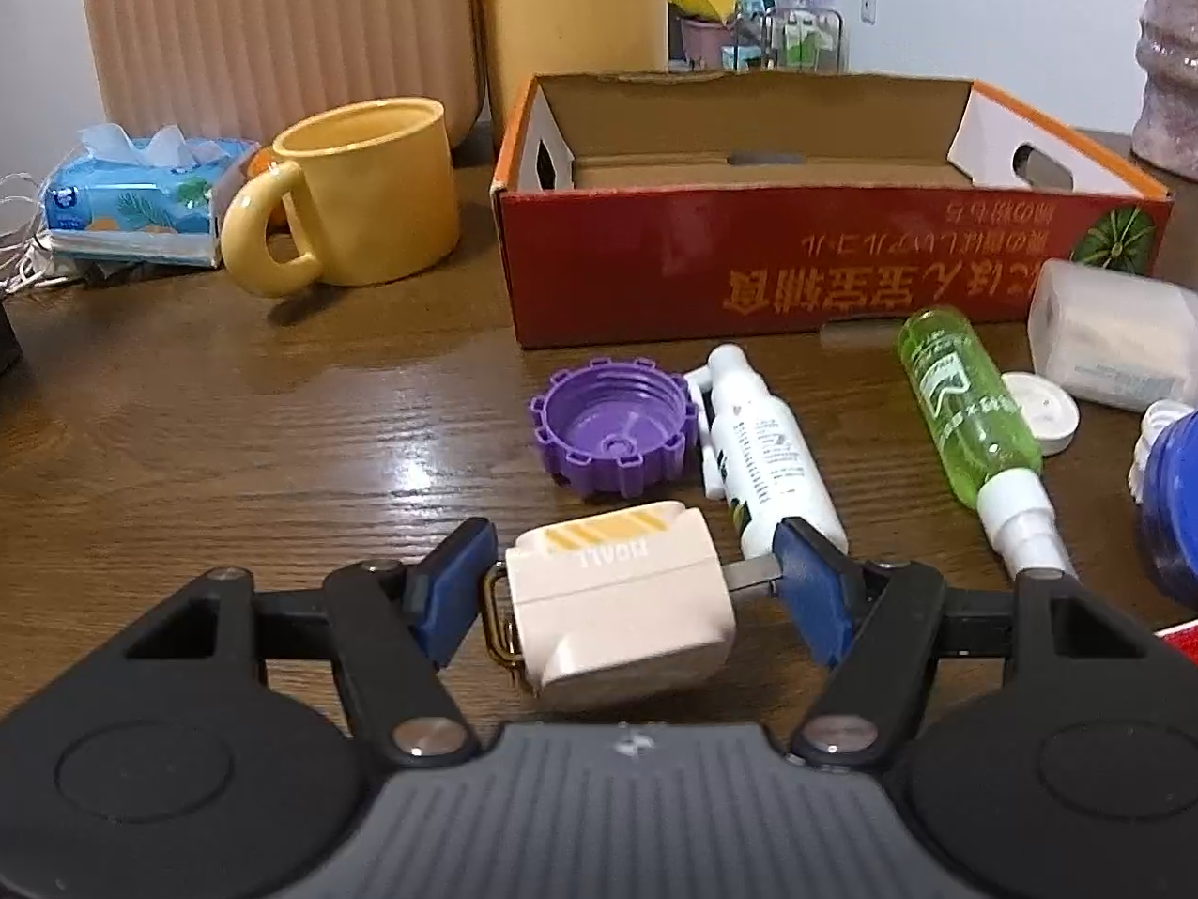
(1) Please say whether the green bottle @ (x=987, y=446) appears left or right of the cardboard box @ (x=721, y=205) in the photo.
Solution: right
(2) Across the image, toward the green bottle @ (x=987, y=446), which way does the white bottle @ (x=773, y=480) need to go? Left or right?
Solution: right
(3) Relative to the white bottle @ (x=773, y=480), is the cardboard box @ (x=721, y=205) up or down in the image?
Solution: up
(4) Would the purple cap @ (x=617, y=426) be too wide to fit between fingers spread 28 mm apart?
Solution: Yes
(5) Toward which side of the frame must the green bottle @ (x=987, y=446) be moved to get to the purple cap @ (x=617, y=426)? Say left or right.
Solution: left
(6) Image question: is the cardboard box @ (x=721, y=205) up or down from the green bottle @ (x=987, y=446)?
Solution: up
